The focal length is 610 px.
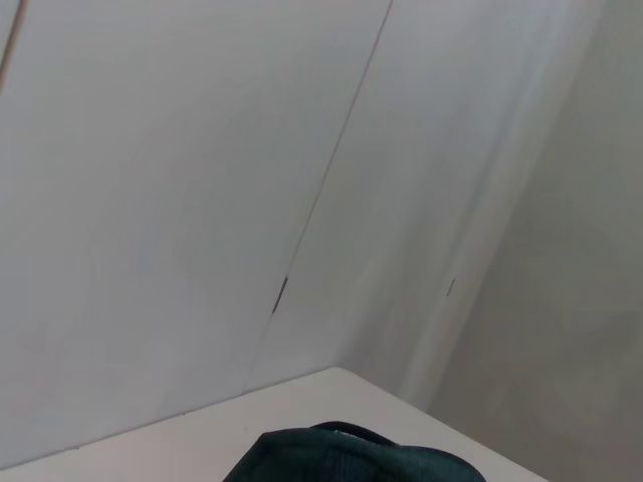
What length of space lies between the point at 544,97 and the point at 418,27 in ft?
2.263

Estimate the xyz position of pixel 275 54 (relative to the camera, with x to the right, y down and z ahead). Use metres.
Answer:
(-0.030, -0.146, 0.474)

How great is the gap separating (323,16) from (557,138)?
110.4 centimetres

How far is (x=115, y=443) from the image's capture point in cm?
48.9

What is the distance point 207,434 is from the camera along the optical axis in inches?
22.10

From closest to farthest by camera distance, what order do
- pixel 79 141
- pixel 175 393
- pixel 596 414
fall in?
1. pixel 79 141
2. pixel 175 393
3. pixel 596 414

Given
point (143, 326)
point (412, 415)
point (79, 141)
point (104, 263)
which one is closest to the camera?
point (79, 141)

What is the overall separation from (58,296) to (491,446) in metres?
1.330

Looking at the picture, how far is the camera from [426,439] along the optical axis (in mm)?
766

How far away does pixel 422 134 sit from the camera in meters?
0.783

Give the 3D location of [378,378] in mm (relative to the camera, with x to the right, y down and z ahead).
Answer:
(111, 236, 1073)

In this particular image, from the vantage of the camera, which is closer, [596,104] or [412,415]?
[412,415]

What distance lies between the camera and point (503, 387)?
1.485 m

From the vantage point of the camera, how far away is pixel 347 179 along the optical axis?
658 millimetres

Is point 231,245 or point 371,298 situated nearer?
point 231,245

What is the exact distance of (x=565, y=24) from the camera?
3.792 ft

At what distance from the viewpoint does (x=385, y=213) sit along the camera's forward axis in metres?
0.786

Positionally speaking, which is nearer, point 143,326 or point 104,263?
point 104,263

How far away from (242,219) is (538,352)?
1.134m

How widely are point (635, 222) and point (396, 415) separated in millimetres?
881

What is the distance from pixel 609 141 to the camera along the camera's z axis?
1408 millimetres

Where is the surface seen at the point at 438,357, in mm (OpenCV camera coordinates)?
(286, 265, 1420)

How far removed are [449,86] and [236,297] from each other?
419mm
